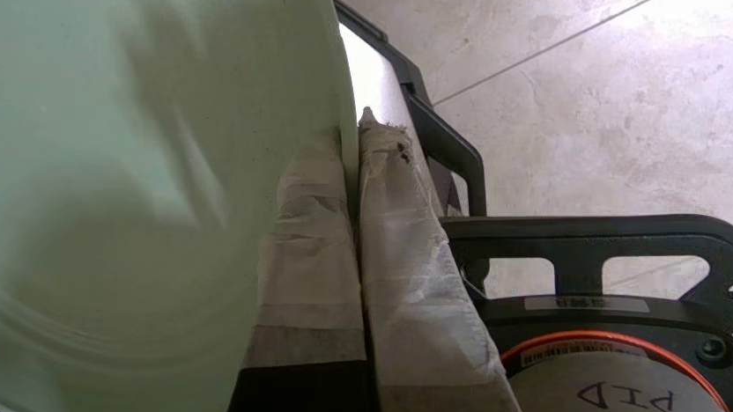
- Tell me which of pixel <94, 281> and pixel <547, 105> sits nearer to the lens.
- Pixel <94, 281>.
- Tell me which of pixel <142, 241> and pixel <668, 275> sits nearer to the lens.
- Pixel <142, 241>.
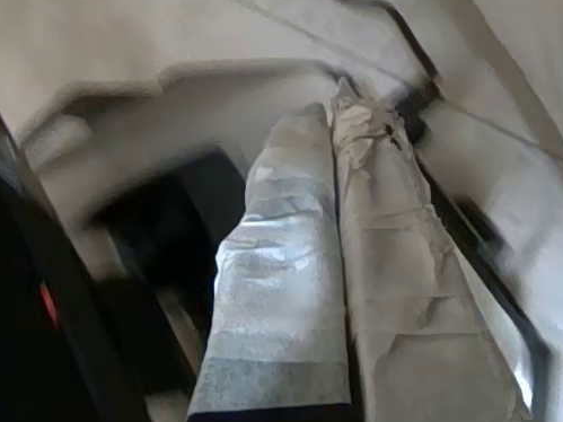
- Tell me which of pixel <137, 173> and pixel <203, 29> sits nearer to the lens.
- Pixel <137, 173>.
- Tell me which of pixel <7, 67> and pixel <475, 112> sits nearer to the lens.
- Pixel <475, 112>.
